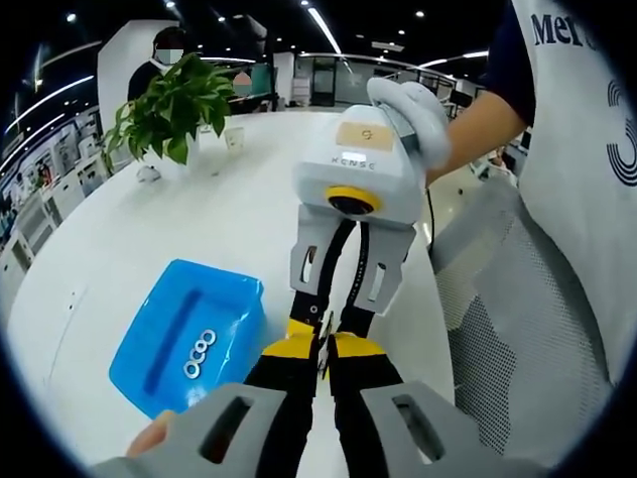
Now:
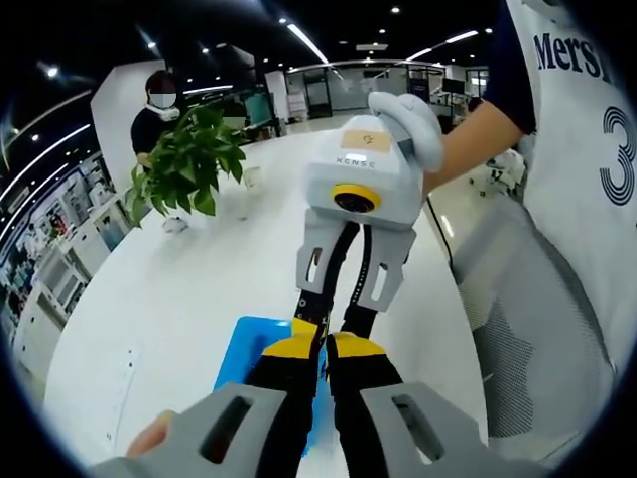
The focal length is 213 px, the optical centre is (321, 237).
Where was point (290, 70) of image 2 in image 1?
[302, 54]
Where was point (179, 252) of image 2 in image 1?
[144, 200]
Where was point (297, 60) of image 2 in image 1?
[311, 45]
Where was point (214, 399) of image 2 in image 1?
on the gripper
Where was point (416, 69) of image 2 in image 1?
[428, 76]
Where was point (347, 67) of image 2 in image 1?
[358, 61]
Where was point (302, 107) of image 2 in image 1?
[306, 92]
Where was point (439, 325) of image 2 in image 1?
[409, 312]
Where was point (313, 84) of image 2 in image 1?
[321, 71]
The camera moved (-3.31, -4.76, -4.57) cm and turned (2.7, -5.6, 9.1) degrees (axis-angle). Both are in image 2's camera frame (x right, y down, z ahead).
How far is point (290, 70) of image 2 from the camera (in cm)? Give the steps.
Match in image 1: (302, 54)
Lens distortion: too large to triangulate
Depth ≈ 469.0 cm
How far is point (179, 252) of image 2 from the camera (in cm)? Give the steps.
Match in image 1: (144, 200)
Lens distortion: too large to triangulate
Depth ≈ 50.3 cm
